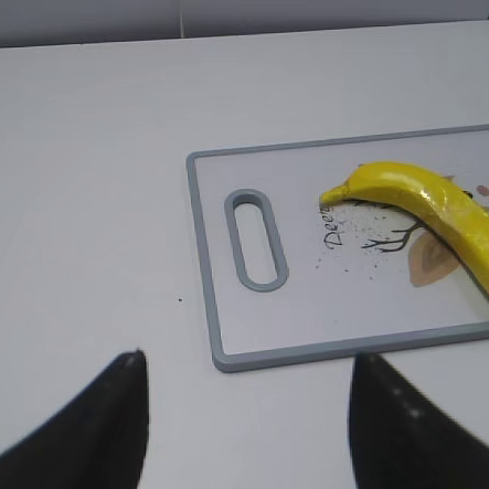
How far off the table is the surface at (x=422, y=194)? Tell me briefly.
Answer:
It's 3.3 centimetres up.
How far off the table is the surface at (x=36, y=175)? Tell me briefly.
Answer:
Its height is 0.0 centimetres.
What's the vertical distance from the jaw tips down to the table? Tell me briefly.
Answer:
The drop is 22.7 centimetres.
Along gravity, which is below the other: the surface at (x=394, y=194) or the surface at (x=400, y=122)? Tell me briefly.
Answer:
The surface at (x=400, y=122) is lower.
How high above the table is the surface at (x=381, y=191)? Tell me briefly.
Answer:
Its height is 2.5 centimetres.
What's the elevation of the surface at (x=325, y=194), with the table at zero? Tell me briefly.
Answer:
Its height is 1.7 centimetres.
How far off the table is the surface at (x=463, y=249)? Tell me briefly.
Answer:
Its height is 2.2 centimetres.
